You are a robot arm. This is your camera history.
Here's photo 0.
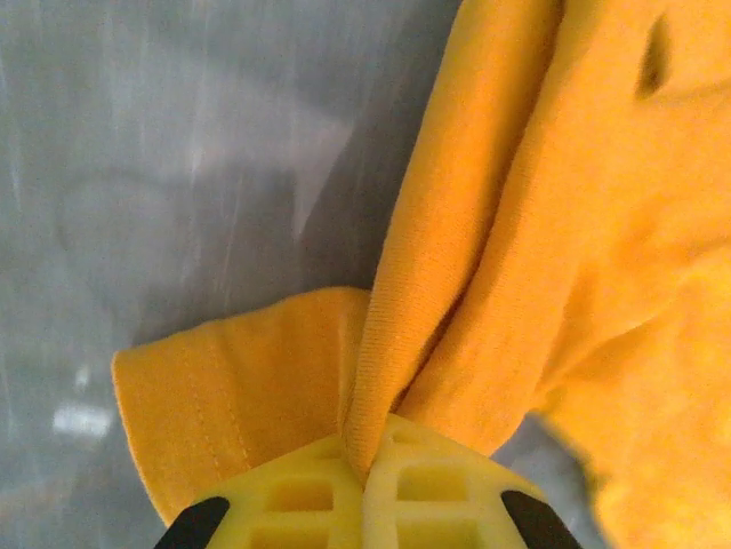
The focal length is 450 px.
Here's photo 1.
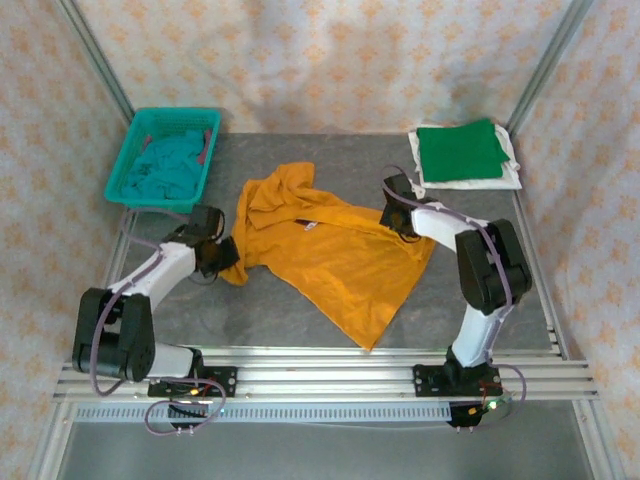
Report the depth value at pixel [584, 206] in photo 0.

I'd estimate 128 mm.

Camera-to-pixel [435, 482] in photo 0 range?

Depth: 70 mm.

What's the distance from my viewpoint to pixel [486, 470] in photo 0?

It's roughly 69 mm from the lens.

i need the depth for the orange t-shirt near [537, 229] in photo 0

Maybe 119 mm.

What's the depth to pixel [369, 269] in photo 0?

Its depth is about 131 mm.

